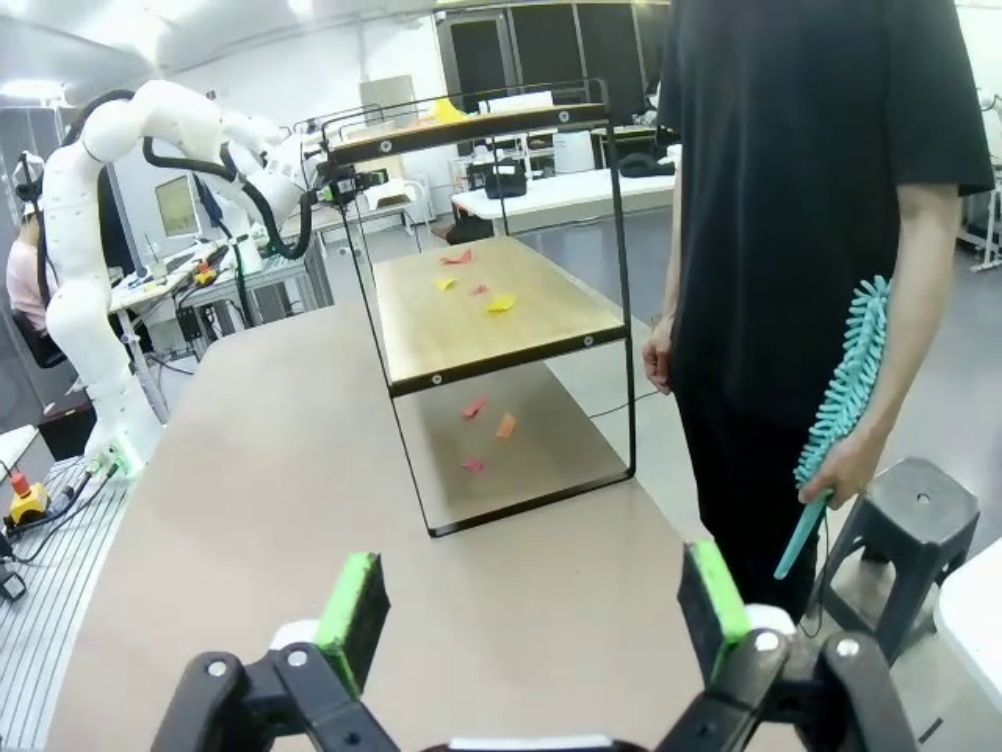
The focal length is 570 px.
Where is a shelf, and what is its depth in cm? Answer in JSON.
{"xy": [470, 321], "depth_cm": 52.8}
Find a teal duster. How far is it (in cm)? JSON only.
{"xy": [843, 392], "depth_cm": 57.5}
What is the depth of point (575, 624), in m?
0.40
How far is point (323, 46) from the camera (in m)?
5.23
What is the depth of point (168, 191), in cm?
284.4
